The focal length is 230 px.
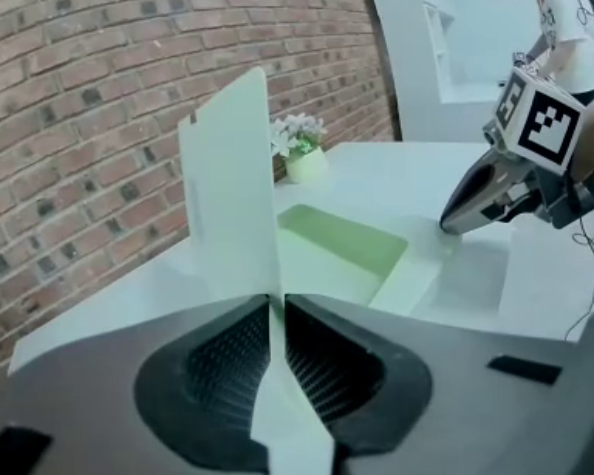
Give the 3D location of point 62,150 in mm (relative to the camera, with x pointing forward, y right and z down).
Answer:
(328, -490, -151)

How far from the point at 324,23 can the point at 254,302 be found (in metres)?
1.056

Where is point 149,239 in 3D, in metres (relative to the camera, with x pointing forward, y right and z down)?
(0.525, -0.365, 0.018)

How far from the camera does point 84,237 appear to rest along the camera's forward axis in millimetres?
417

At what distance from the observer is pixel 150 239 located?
0.528 m

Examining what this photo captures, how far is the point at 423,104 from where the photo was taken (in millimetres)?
1006

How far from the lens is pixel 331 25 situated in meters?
0.713

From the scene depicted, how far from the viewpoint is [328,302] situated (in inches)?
4.13

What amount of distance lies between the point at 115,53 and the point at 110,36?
44 millimetres

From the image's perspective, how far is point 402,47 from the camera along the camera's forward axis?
0.867 metres

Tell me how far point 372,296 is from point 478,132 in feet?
3.742

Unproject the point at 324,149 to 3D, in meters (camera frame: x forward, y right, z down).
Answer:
(0.867, 0.111, -0.342)

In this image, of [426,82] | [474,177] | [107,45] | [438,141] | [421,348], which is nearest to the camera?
[421,348]

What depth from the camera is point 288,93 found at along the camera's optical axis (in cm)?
67.6

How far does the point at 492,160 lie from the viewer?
229 mm

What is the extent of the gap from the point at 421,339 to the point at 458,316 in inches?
9.45

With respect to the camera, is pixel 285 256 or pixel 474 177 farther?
pixel 285 256

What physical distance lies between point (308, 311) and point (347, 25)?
1209 millimetres

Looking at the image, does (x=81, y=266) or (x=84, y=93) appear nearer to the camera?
(x=84, y=93)

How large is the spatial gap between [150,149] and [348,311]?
0.562m

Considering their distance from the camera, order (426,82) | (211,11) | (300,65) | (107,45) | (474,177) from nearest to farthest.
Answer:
(474,177), (107,45), (211,11), (300,65), (426,82)

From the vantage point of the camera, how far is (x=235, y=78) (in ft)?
1.764

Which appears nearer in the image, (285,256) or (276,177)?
(285,256)
